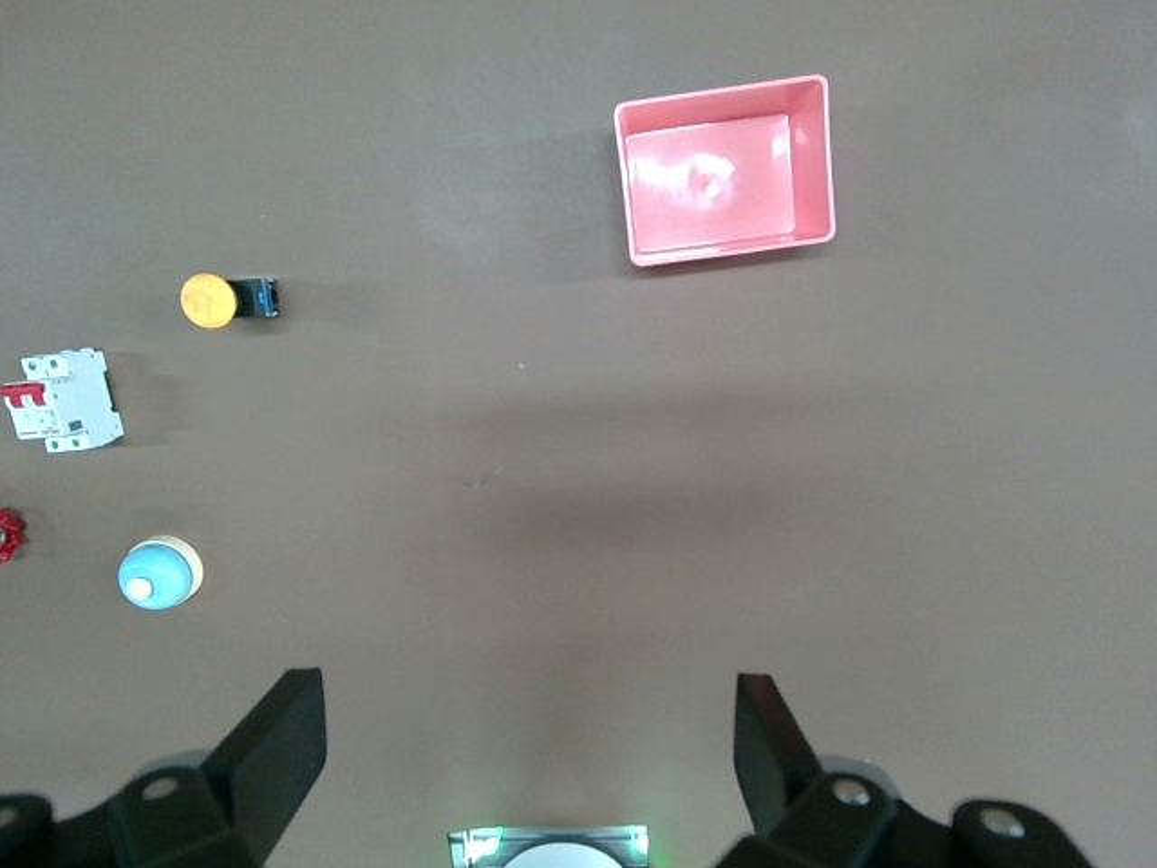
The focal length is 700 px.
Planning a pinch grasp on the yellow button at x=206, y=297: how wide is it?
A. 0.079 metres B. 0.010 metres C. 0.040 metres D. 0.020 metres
C
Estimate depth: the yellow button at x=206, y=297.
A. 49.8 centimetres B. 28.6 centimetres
A
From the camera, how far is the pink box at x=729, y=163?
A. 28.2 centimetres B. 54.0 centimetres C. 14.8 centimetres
B
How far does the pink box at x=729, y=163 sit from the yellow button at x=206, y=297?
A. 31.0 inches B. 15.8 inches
B
